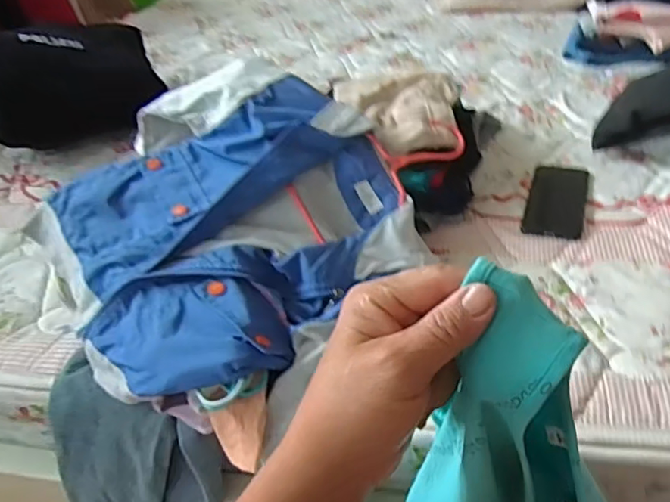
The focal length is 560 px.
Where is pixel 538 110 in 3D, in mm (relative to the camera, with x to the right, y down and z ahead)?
(356, -245, 932)

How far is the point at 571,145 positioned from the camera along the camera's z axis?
0.84 meters

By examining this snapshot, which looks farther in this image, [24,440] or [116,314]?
[24,440]

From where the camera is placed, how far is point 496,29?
4.093ft

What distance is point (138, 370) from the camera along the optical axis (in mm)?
528

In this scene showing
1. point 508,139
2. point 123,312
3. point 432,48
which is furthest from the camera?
point 432,48

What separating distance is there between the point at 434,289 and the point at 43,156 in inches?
34.10

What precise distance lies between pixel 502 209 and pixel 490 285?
1.671 ft

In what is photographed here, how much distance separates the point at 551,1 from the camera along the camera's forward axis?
128.7 cm

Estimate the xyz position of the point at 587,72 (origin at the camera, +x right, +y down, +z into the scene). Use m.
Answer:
(0.491, -0.347, 1.026)

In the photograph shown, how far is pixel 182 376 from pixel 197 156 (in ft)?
0.93

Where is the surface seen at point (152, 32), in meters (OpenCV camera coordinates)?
(-0.402, -0.496, 1.354)

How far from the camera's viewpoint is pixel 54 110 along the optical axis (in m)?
0.97

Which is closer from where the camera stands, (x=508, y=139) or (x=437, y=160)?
(x=437, y=160)

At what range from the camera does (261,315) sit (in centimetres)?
55.2

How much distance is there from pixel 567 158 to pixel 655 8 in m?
0.41

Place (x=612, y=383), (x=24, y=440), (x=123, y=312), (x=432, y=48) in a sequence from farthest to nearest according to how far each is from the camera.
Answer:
(x=432, y=48), (x=24, y=440), (x=123, y=312), (x=612, y=383)

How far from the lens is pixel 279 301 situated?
57.8cm

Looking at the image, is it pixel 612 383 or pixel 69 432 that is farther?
pixel 69 432

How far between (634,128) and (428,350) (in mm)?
668

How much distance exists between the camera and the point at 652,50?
0.99 meters

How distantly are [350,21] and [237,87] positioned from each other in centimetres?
79.1

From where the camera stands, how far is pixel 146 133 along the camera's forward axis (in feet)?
2.43
